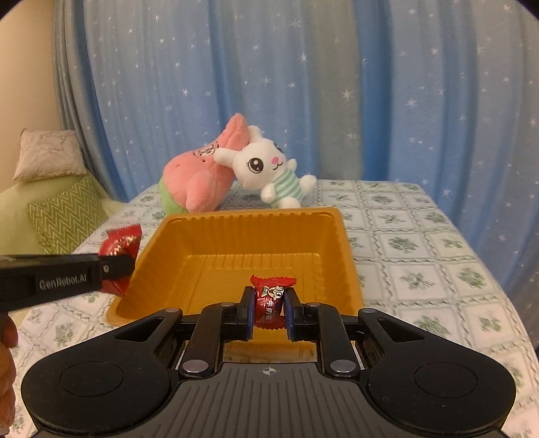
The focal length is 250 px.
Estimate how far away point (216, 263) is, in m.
0.378
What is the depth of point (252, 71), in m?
0.623
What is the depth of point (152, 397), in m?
0.042
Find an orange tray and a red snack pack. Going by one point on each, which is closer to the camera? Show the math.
Orange tray: at (199, 260), depth ≈ 38.6 cm
Red snack pack: at (270, 289), depth ≈ 12.9 cm
Comparison: 12.9 < 38.6
Closer to the camera: red snack pack
